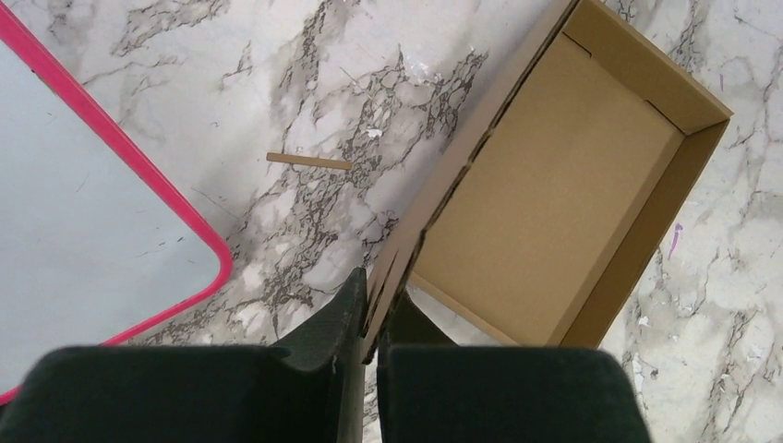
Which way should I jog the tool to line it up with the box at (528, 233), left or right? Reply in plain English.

Right, I think.

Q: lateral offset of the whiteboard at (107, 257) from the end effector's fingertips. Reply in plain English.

4.3 inches left, roughly.

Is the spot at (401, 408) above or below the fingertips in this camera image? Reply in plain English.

In the camera image, the spot at (401, 408) is below the fingertips.

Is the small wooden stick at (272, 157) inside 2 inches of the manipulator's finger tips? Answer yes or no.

no

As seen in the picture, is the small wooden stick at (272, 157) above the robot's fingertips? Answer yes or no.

Yes.

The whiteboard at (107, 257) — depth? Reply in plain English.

The whiteboard at (107, 257) sits about 6.4 inches away.

